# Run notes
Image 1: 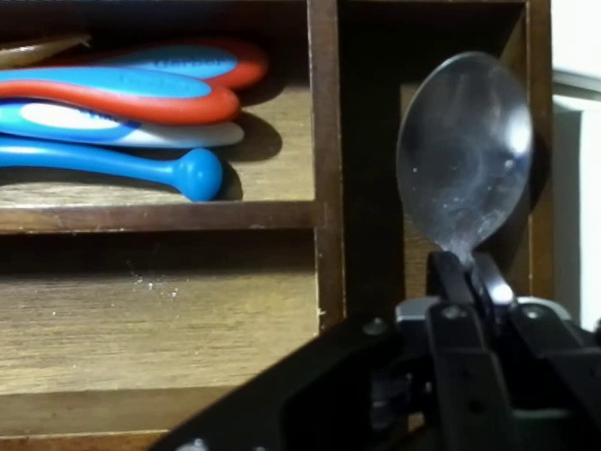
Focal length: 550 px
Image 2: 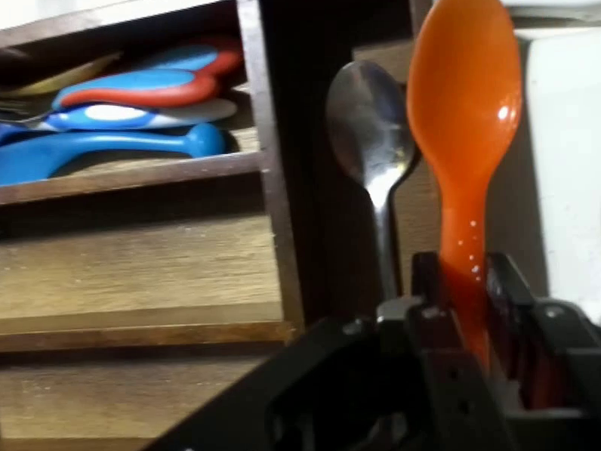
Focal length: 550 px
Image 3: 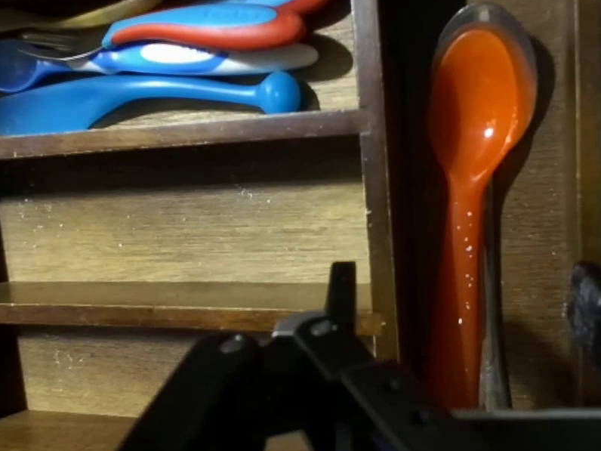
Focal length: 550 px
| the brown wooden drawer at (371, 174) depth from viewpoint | 187 mm |
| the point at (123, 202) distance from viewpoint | 279 mm |
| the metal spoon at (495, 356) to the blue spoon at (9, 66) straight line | 255 mm |
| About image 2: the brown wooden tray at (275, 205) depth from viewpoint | 230 mm |
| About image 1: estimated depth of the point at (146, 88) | 192 mm |
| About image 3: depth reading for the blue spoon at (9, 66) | 274 mm |
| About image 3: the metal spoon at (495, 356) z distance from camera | 223 mm |
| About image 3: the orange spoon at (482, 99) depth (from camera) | 200 mm |
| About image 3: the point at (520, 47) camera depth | 192 mm |
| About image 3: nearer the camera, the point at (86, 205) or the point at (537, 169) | the point at (537, 169) |
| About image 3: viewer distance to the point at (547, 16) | 197 mm |
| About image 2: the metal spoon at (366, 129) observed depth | 248 mm |
